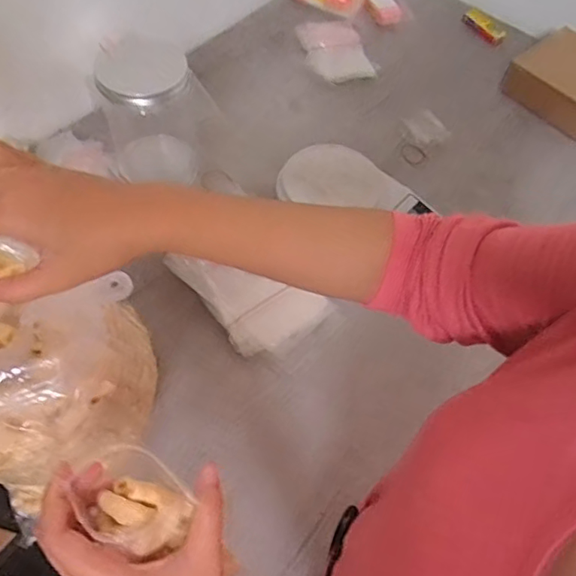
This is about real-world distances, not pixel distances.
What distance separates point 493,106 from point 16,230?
0.84 meters

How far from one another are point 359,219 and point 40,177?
199 millimetres

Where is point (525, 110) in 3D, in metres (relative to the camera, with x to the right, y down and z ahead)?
(0.419, -0.311, 0.930)

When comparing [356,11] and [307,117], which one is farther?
[356,11]

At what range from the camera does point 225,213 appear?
336 mm

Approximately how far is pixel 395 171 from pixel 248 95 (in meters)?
0.27

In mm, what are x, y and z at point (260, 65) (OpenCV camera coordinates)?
(-47, -379, 898)

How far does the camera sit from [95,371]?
1.135 feet

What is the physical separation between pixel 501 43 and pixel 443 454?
94.2cm

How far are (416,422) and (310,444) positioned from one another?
12.1 centimetres

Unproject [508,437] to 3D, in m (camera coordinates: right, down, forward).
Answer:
(0.112, 0.076, 0.270)

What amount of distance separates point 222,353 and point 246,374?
0.124ft

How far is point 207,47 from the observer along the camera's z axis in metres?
0.88

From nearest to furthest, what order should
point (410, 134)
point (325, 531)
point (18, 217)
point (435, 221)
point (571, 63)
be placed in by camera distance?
1. point (18, 217)
2. point (435, 221)
3. point (325, 531)
4. point (410, 134)
5. point (571, 63)

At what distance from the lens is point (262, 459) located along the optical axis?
573 millimetres

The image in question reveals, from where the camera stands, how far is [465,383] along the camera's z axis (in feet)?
1.98

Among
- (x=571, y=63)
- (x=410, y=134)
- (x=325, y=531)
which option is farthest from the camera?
(x=571, y=63)

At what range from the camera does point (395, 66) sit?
35.89 inches

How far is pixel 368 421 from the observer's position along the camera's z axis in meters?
0.60

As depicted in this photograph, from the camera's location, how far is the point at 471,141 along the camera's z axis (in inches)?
34.14

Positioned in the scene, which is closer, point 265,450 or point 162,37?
point 265,450

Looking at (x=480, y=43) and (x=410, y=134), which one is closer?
(x=410, y=134)

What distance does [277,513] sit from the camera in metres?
0.55
